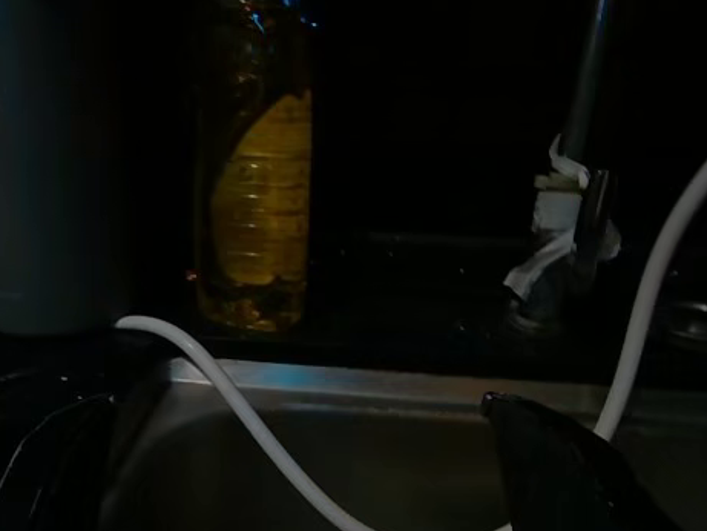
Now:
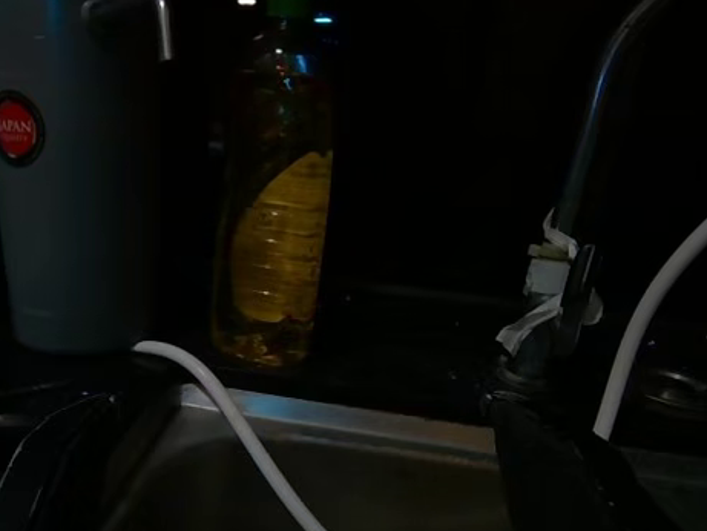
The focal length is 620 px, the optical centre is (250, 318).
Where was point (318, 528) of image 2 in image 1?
[324, 500]
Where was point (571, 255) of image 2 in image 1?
[582, 184]
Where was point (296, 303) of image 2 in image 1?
[285, 261]
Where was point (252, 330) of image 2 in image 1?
[241, 295]
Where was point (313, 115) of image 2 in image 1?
[286, 52]
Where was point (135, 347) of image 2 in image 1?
[117, 324]
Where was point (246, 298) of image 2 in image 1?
[231, 261]
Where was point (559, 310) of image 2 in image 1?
[571, 247]
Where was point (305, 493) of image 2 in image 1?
[310, 463]
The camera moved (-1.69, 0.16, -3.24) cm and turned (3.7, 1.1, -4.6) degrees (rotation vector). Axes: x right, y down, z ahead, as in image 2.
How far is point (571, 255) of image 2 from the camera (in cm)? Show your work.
In image 1: (582, 184)
Lens distortion: small
Without the rotation = (582, 184) rotated by (-3.7, -1.1, 4.6) degrees = (571, 252)
Parallax in y = 252 − 255 = -3 px, too small to triangulate
Estimated depth ≈ 41.4 cm
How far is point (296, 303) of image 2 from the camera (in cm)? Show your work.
In image 1: (285, 261)
Lens distortion: small
Without the rotation = (285, 261) rotated by (-3.7, -1.1, 4.6) degrees = (276, 304)
Parallax in x = 276 − 296 = -20 px
Pixels from centre = 276 − 250 = 26 px
Depth = (focal length × move right − pixels from centre × move ahead) / parallax = (620 × (-1.69) − 26 × (-3.24)) / (-20) = (-1047.8 − (-84.24)) / (-20) = -963.56 / (-20) = 48.2 cm
